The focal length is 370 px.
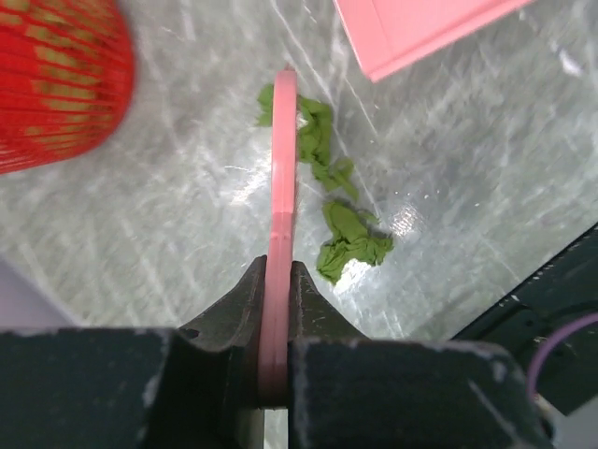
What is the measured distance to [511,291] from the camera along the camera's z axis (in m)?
0.333

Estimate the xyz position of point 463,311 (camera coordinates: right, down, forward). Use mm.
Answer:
(156, 79, 343)

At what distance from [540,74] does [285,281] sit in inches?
11.86

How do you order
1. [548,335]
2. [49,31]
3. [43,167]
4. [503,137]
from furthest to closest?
[43,167]
[548,335]
[503,137]
[49,31]

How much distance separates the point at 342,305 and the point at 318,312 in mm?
276

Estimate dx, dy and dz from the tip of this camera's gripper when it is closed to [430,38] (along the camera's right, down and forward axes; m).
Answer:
(0.064, -0.099, 0.008)

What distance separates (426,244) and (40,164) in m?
0.342

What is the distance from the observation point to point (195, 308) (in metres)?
0.382

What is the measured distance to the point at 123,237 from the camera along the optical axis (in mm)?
376

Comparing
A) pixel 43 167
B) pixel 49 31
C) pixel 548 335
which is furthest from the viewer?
pixel 43 167

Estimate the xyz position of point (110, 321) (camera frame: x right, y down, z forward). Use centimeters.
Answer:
(-20.7, 10.4, 40.1)

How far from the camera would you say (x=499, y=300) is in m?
0.337

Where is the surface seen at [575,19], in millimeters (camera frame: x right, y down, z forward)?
(214, -160, 280)

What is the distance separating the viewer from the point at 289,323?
0.086 m

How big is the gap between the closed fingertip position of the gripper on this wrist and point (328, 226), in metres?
0.188

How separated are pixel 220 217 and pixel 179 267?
0.234 ft

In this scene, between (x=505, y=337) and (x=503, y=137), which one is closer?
(x=503, y=137)

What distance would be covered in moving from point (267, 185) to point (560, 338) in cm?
30.2

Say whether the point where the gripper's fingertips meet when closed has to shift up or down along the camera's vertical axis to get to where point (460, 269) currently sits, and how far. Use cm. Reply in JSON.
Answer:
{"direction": "down", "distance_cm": 2.2}

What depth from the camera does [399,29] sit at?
0.157 meters

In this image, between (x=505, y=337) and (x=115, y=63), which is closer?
(x=115, y=63)

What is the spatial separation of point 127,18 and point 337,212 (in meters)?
0.260

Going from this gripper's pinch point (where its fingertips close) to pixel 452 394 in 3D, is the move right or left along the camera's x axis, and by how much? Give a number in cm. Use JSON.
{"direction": "right", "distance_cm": 2.0}

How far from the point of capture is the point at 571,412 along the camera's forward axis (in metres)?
0.344

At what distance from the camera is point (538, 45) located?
0.943 feet

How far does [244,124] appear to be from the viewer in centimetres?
33.4
